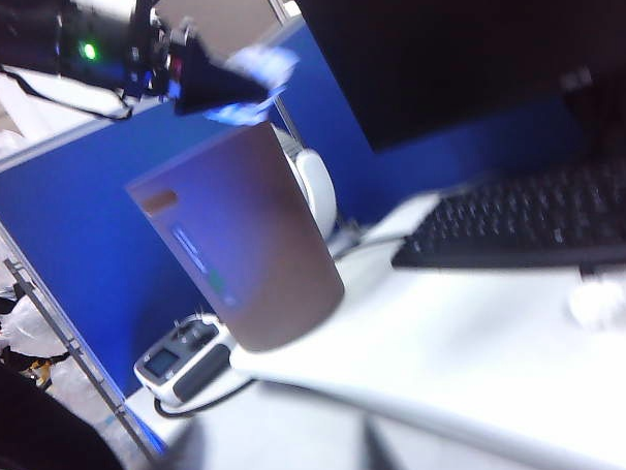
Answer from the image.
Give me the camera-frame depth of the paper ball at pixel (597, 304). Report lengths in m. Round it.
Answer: It's roughly 0.35 m from the lens.
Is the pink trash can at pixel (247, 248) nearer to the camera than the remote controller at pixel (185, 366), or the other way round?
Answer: The closer one is the pink trash can.
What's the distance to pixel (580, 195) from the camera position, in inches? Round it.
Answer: The depth is 19 in.
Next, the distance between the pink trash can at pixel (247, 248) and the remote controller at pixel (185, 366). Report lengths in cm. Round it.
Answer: About 27 cm.
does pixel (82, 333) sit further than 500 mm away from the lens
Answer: Yes
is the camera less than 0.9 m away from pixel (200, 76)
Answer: Yes
